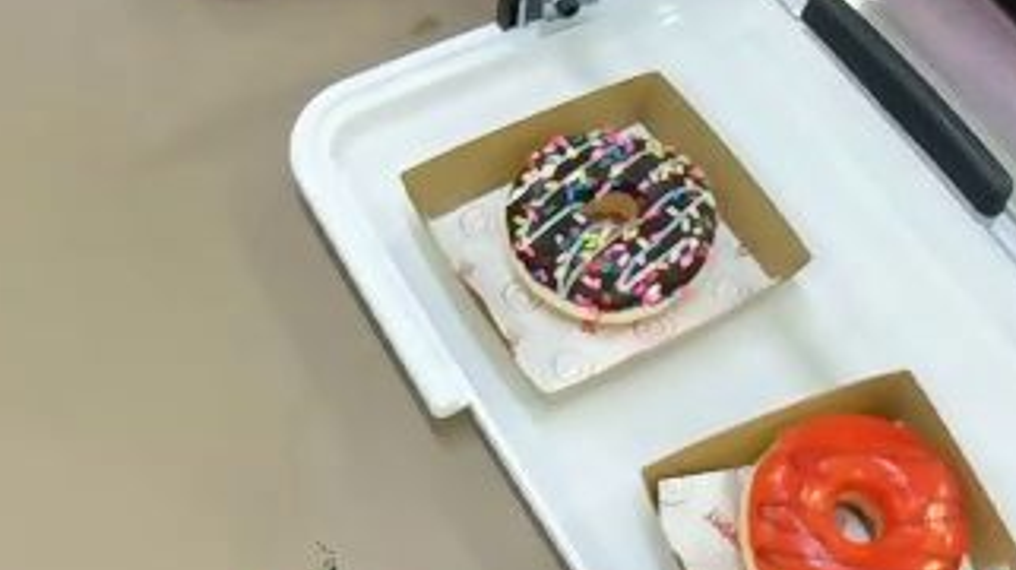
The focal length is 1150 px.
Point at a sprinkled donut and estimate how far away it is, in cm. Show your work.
Pixel: (609, 207)
Endpoints: (517, 179), (701, 271)
Size in pixels = √((701 − 517)² + (271 − 179)²) = 206 px
True size ≈ 9.1 cm
Depth = focal length × true size ÷ size in pixels = 1150 × 9.1 ÷ 206 = 50.8 cm
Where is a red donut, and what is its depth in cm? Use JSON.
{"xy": [856, 533], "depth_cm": 45.5}
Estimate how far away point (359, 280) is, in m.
0.481
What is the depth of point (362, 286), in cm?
48.1
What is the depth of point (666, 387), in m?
0.493
